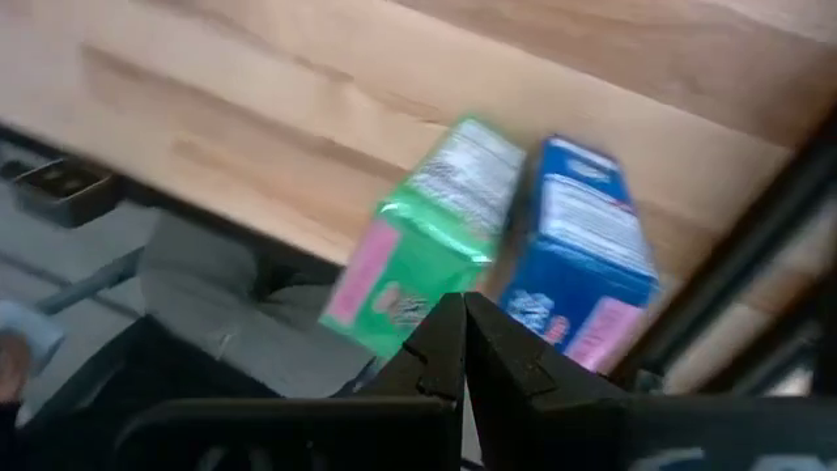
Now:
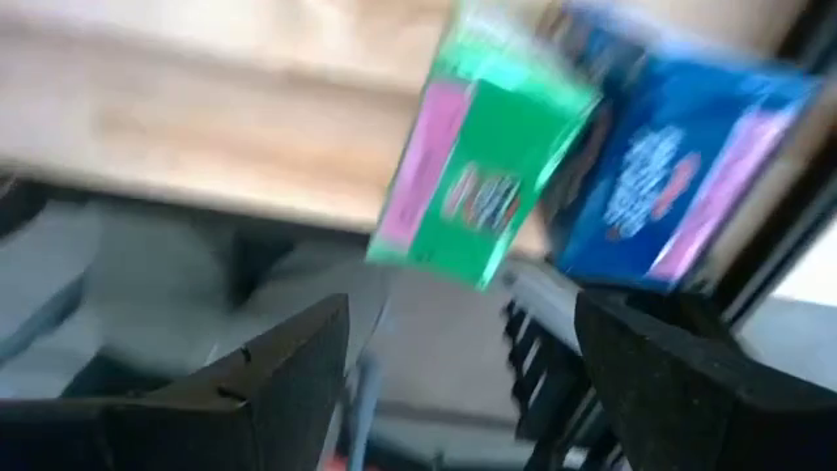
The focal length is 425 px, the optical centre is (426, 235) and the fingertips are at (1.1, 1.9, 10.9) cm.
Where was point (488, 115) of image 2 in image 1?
[410, 253]
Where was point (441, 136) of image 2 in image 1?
[375, 258]
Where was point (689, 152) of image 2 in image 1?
[559, 315]
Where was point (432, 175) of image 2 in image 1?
[367, 282]
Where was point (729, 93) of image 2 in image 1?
[589, 281]
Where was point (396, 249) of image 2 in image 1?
[342, 322]
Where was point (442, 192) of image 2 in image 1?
[374, 295]
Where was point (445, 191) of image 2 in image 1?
[376, 295]
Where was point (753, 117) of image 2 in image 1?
[613, 300]
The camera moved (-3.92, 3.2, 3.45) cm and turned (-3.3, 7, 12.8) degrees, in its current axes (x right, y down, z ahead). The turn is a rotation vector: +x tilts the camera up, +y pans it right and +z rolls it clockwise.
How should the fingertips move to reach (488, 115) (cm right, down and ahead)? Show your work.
Same point in image 1: (410, 253)
Lens distortion: small
Without the rotation = (410, 253) rotated by (3.3, -7, -12.8) degrees = (360, 238)
Disparity in x = 360 - 488 = -128 px
Pixels from centre = 360 - 426 = -66 px
Depth = (focal length * move right - pixels from centre * move ahead) / disparity = (425 * (-3.92) - (-66) * 3.45) / (-128) = (-1666 - (-227.7)) / (-128) = -1438.3 / (-128) = 11.2 cm
Right of the camera = (x - centre x) * depth / focal length = (488 - 426) * 11.2 / 425 = 1.6 cm
Down from the camera = (y - centre y) * depth / focal length = (115 - 235) * 11.2 / 425 = -3.2 cm
Offset = (right, down, depth) - fingertips = (1.6, -3.2, 11.2) - (1.1, 1.9, 10.9) = (0.5, -5.1, 0.3) cm
Between the fingers? no
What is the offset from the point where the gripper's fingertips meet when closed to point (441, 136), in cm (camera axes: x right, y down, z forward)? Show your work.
Same point in image 1: (375, 258)
Lens distortion: small
Without the rotation = (375, 258) rotated by (3.3, -7, -12.8) degrees = (326, 251)
Disparity in x = 326 - 441 = -115 px
Pixels from centre = 326 - 426 = -100 px
Depth = (focal length * move right - pixels from centre * move ahead) / disparity = (425 * (-3.92) - (-100) * 3.45) / (-115) = (-1666 - (-345)) / (-115) = -1321 / (-115) = 11.5 cm
Right of the camera = (x - centre x) * depth / focal length = (441 - 426) * 11.5 / 425 = 0.4 cm
Down from the camera = (y - centre y) * depth / focal length = (136 - 235) * 11.5 / 425 = -2.7 cm
Offset = (right, down, depth) - fingertips = (0.4, -2.7, 11.5) - (1.1, 1.9, 10.9) = (-0.7, -4.6, 0.6) cm
Between the fingers? no
